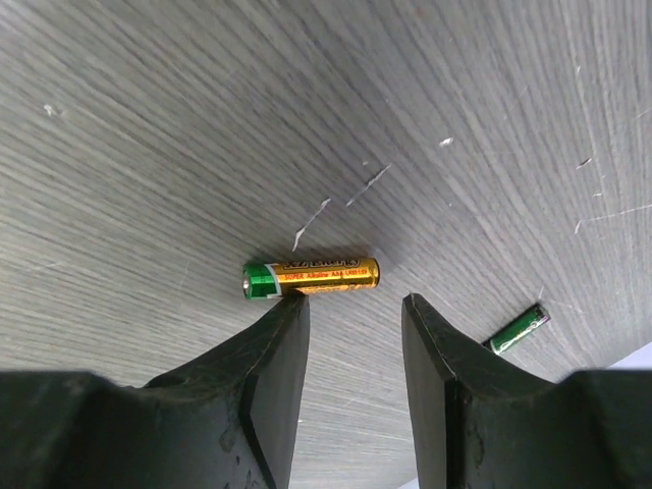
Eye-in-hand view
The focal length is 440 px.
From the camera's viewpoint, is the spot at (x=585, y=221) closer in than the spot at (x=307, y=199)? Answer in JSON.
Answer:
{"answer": false}
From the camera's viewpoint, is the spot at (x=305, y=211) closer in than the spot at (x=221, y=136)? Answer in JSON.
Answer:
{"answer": false}
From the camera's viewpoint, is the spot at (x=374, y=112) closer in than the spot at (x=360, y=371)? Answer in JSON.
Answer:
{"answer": true}
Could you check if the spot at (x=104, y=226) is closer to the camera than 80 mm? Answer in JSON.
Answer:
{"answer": false}
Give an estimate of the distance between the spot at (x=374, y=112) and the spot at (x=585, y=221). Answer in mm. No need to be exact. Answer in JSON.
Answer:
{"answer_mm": 123}
